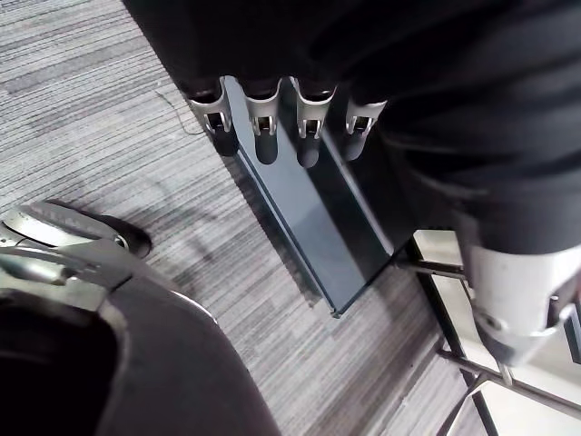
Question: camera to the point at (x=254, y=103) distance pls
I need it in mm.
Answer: 126 mm, roughly.

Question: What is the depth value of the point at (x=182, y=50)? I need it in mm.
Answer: Its depth is about 73 mm.

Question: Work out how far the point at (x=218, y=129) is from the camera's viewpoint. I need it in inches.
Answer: Somewhere near 5.2 in.

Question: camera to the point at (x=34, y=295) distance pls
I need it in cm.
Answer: Estimated at 13.8 cm.

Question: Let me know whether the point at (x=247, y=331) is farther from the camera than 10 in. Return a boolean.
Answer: True

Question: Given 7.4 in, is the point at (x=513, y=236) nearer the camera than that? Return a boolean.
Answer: True

